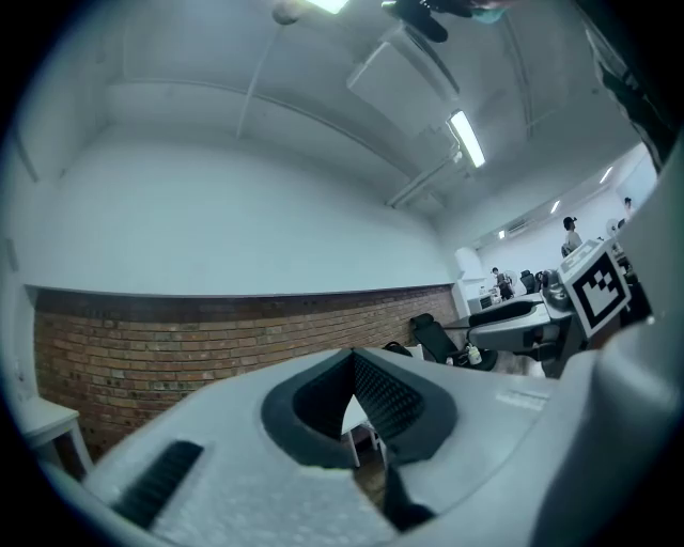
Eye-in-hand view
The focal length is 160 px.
Which is the more distant of the spot at column 459, row 177 and the spot at column 338, row 386? Tell me briefly.
The spot at column 459, row 177, it's more distant.

Which is the more distant of the spot at column 315, row 299 and the spot at column 213, row 298? Tell me briefly.
The spot at column 315, row 299, it's more distant.

Which is the more distant of the spot at column 472, row 217 and the spot at column 467, row 354? Tell me briefly.
The spot at column 472, row 217, it's more distant.

How much distance lies between the spot at column 472, row 217 and the spot at column 315, row 299, point to point? Tell me briefly.
Best guess: 11.8 feet.

For this image, determine the depth of the spot at column 384, row 303. Tell me briefly.
Looks like 5.7 feet.

Estimate, in the real 3D scene, the distance from the spot at column 338, row 386 to the spot at column 384, row 303. Tell me briefly.
Looks like 5.7 feet.

